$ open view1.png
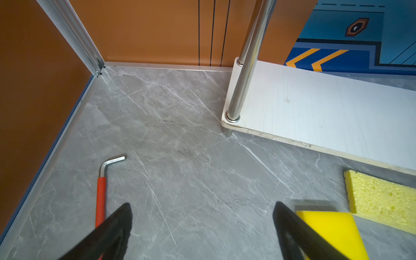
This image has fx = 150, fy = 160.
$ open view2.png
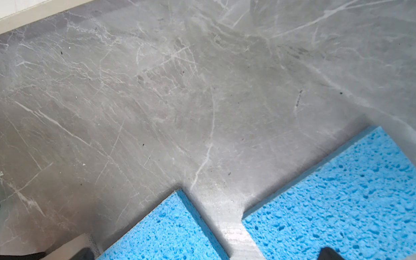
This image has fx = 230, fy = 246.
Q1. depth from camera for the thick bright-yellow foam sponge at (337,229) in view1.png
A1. 242 mm

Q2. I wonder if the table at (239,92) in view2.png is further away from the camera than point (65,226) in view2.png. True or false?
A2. False

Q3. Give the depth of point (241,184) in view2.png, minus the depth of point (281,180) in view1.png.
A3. -94 mm

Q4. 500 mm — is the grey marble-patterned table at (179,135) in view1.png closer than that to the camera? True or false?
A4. True

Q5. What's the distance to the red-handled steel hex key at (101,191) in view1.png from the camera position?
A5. 271 mm

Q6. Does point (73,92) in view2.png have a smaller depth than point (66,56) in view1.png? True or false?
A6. True

